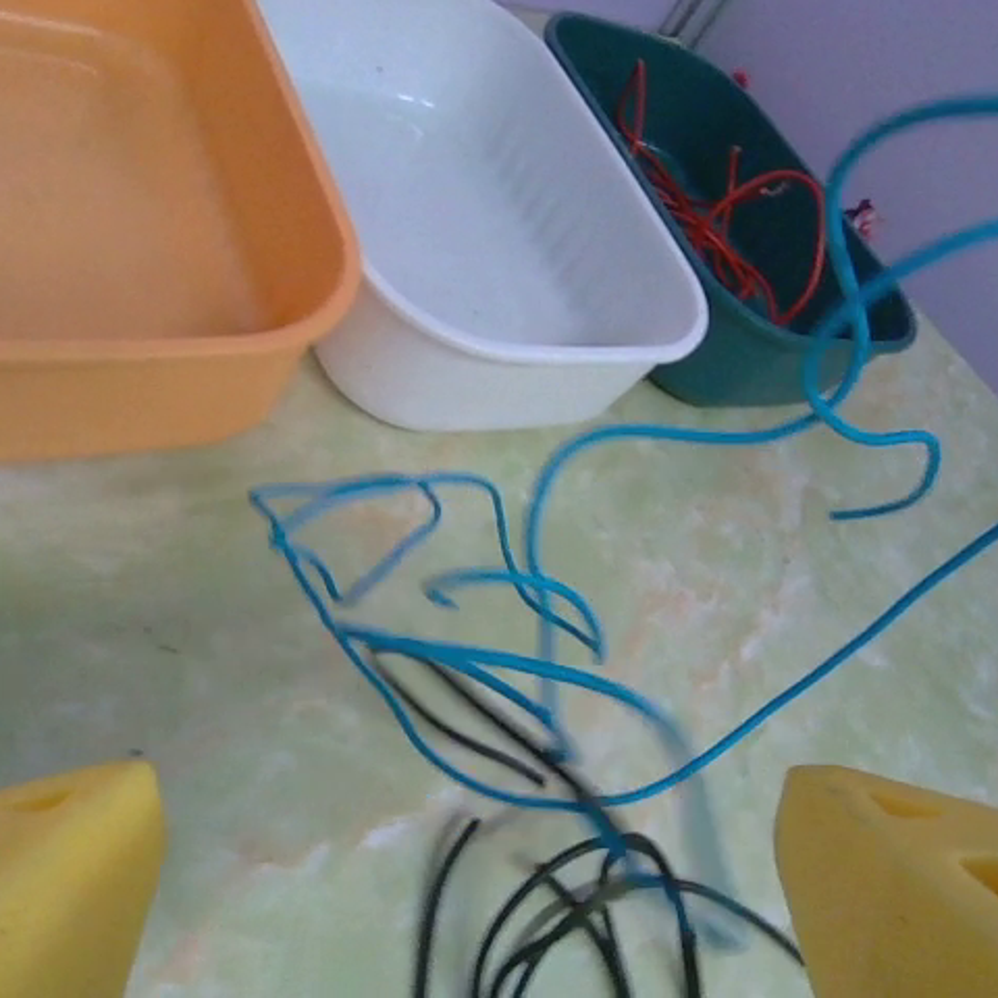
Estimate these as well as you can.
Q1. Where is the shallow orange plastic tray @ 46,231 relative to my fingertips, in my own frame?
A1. left by 15.2 cm, up by 1.5 cm and forward by 22.5 cm

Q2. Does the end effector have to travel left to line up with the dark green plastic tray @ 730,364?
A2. no

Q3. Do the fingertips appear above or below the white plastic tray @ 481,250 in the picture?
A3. below

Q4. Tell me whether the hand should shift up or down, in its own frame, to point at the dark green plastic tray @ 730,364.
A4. down

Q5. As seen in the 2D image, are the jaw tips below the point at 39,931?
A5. no

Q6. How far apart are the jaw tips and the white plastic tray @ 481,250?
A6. 33.9 cm

